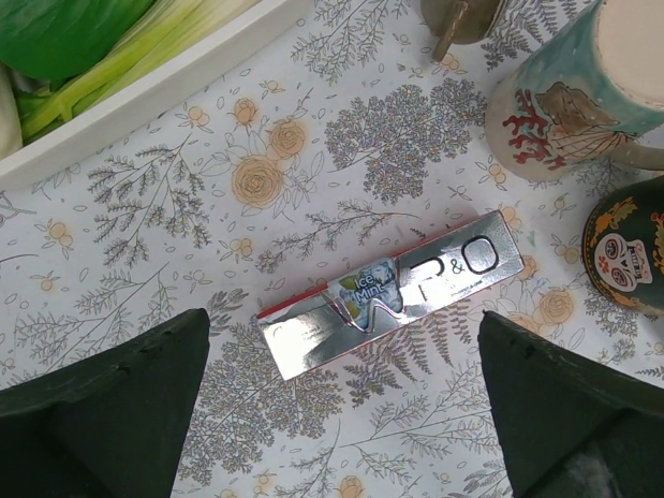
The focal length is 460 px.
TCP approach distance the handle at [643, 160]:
19.3 centimetres.
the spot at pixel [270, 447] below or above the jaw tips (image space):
Below.
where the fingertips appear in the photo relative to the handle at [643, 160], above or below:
Below.
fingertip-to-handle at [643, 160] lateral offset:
Right by 22.0 centimetres.
